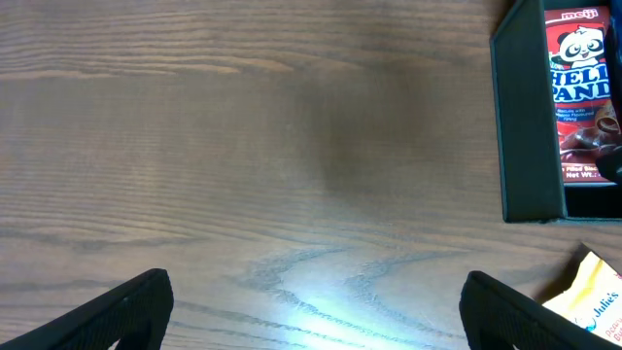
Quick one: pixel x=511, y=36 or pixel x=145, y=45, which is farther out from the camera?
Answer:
Pixel x=145, y=45
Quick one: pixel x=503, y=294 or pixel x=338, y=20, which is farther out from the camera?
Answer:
Pixel x=338, y=20
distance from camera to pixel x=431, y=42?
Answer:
12.5 inches
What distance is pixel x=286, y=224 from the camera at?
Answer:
12.2 inches
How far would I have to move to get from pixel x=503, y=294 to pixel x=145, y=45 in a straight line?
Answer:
16.5 inches
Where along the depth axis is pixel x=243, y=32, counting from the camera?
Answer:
13.8 inches
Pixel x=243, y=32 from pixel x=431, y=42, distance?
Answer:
7.9 inches
